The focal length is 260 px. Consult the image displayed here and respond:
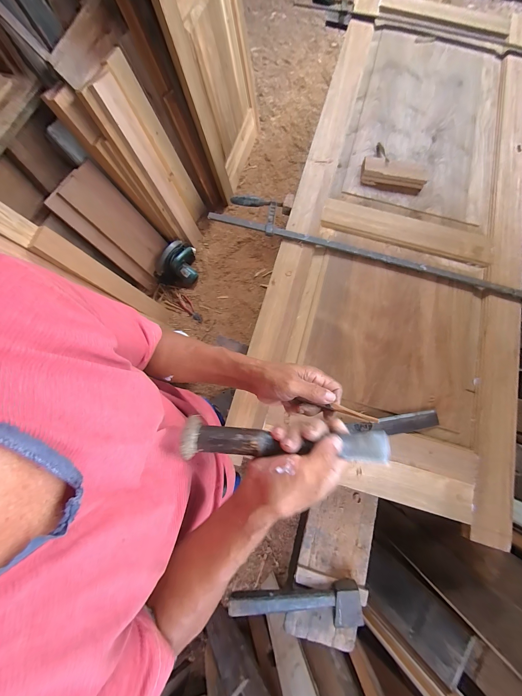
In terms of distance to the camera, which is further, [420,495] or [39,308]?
[420,495]

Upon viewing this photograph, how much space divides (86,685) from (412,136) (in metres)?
1.524

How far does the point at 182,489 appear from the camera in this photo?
13.33 inches

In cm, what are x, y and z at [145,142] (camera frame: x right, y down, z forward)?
(-53.9, -95.7, 122.5)

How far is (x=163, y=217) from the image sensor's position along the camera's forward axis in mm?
1444

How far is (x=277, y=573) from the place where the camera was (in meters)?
1.169

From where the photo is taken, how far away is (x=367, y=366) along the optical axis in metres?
0.795

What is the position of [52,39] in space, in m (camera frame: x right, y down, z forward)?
(-0.739, -1.092, 0.932)

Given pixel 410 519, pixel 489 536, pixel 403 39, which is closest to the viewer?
pixel 489 536

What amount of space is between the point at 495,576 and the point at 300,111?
114.50 inches

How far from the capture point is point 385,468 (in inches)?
28.56

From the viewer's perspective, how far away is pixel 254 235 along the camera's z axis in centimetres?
170.0

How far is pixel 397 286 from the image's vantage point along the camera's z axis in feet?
2.785

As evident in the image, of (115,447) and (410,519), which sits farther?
(410,519)

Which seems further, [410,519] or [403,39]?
[403,39]

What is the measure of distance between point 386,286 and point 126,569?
89.9 centimetres

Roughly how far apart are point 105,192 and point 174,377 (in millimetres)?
1347

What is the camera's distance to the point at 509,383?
2.549 ft

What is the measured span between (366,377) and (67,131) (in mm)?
1535

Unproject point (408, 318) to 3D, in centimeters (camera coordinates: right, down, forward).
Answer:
(46.2, -9.3, 82.4)

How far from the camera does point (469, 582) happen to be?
751 millimetres

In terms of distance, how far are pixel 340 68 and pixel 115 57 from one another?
928 mm

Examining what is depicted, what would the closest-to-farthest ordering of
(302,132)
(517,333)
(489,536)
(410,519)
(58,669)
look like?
(58,669) < (489,536) < (517,333) < (410,519) < (302,132)
